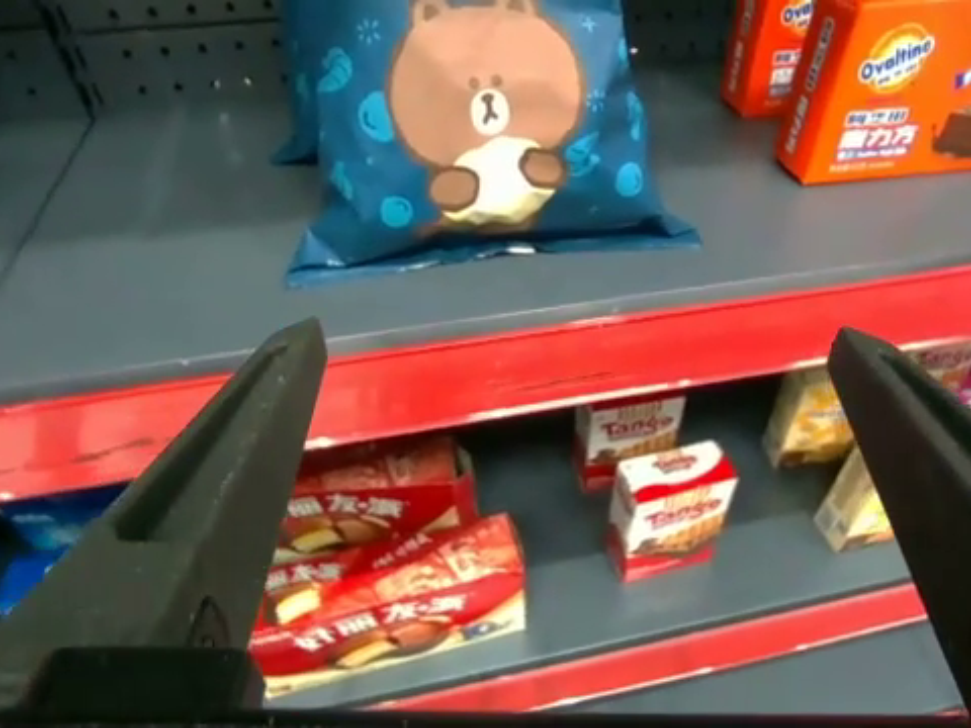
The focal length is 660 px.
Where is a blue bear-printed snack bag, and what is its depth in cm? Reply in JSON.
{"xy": [482, 112], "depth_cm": 29.0}
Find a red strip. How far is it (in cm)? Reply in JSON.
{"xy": [67, 443], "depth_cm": 27.6}
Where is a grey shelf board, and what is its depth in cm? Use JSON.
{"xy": [140, 300], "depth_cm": 31.5}
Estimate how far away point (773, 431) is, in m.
0.730
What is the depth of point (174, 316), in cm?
30.7
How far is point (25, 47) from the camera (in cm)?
42.6
